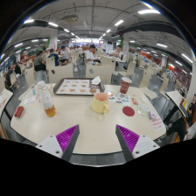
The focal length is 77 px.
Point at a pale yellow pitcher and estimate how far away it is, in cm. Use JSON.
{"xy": [101, 102], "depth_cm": 40.1}
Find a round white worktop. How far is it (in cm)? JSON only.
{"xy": [83, 127], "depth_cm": 36.2}
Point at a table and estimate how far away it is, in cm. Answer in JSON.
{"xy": [87, 131], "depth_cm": 34.5}
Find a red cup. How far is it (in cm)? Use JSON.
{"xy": [125, 85], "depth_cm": 59.3}
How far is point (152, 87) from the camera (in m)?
2.769
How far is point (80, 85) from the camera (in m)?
0.676
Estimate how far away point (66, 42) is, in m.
5.729
